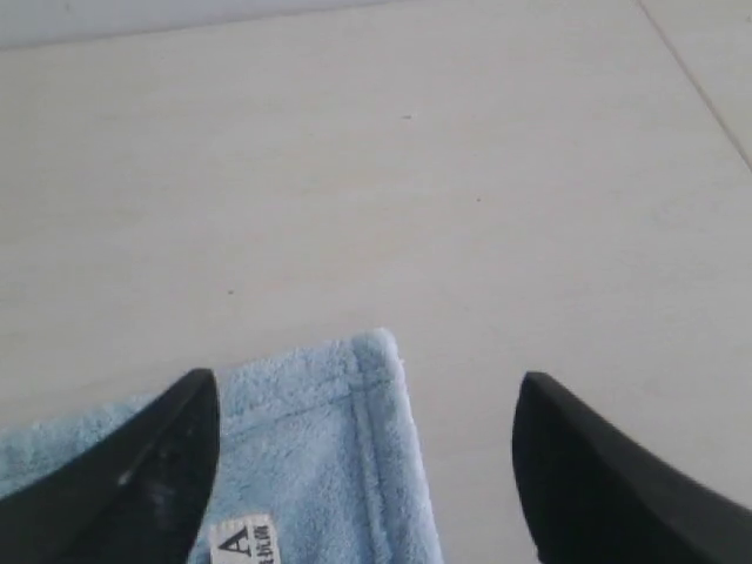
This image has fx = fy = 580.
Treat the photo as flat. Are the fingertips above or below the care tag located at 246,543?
The fingertips appear above the care tag located at 246,543 in the photo.

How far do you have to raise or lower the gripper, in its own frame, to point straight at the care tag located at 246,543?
Just 84 millimetres down.

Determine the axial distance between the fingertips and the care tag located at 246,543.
I'd say 47 millimetres.

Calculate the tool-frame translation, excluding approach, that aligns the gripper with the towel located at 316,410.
You'd move 20 millimetres left and 56 millimetres down.

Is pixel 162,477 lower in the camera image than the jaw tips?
Yes.

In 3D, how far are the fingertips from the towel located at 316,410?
roughly 100 millimetres

